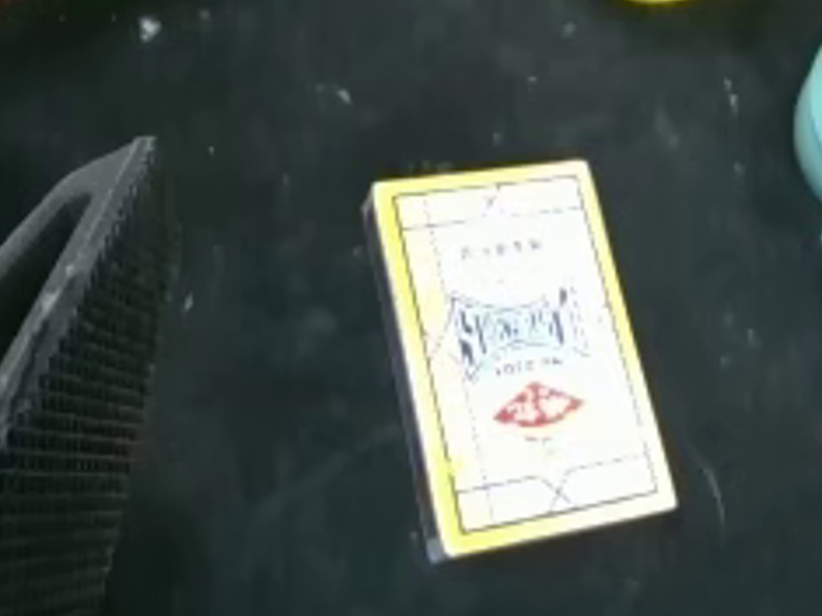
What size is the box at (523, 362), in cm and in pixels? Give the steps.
Real span ≈ 9.8 cm
Opposite edges: (489, 168), (555, 537)
Apparent span = √((555 − 489)² + (537 − 168)²) = 375 px
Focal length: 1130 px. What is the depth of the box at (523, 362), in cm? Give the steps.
Distance from the camera = focal length × real span ÷ apparent span = 1130 × 9.8 ÷ 375 = 29.5 cm
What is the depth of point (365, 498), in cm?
28.2
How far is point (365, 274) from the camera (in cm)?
30.7
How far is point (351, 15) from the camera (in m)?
0.338
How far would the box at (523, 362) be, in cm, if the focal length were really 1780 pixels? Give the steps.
Distance from the camera = focal length × real span ÷ apparent span = 1780 × 9.8 ÷ 375 = 46.5 cm
